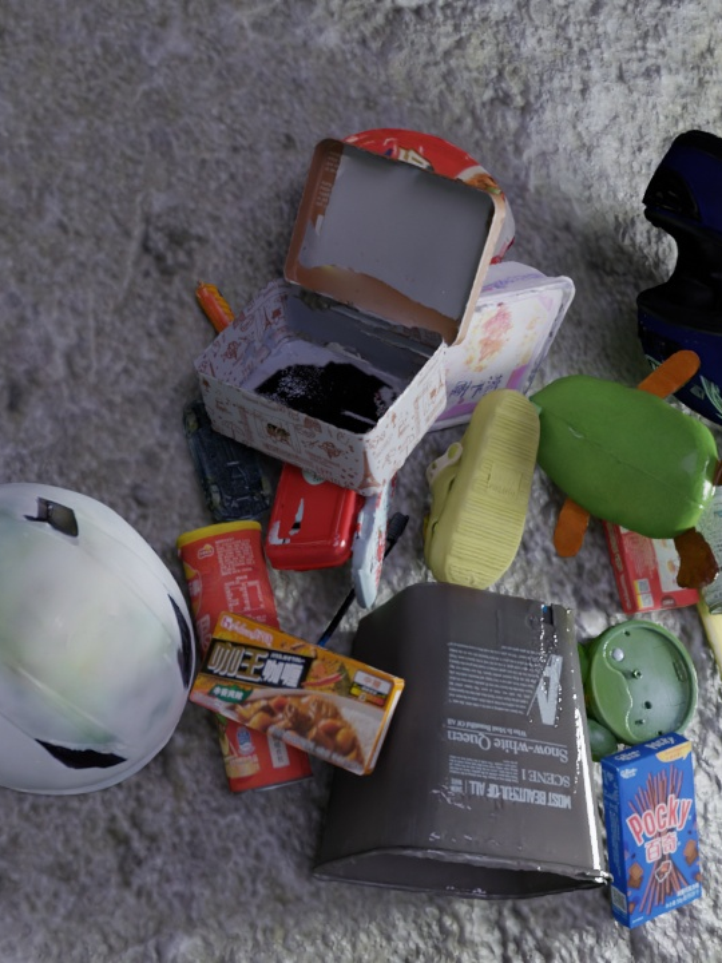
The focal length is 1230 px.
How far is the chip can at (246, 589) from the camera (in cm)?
99.9
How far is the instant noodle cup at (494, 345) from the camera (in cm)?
111.9
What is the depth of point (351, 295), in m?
0.95
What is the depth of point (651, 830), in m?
1.08
